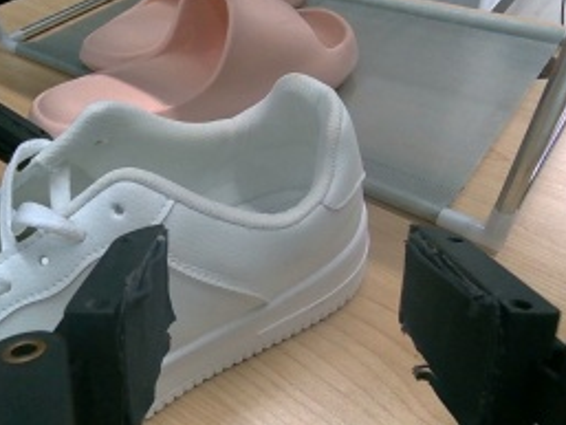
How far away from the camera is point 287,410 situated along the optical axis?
0.669 feet

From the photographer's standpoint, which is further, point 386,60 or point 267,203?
point 386,60

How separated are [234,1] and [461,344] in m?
0.28

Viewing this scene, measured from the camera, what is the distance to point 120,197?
0.15 m

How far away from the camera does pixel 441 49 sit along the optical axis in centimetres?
42.0

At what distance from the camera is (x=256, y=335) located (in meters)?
0.21

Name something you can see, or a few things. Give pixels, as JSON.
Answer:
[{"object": "white lace-up sneaker", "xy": [225, 249]}]

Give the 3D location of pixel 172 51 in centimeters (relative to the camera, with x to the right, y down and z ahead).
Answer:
(-8.4, -12.2, 36.4)

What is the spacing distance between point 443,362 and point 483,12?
458 mm

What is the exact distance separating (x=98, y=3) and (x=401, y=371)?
51.3 cm

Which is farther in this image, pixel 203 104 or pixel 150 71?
pixel 150 71

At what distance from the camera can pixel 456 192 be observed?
0.30 meters

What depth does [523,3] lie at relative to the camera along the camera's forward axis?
6.627ft

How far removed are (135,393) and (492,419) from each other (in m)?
0.06

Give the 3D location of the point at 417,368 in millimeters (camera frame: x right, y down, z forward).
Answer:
(57, 67, 206)

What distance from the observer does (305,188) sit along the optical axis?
0.764ft

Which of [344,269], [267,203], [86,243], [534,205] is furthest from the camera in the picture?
[534,205]

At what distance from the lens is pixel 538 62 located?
0.40 meters
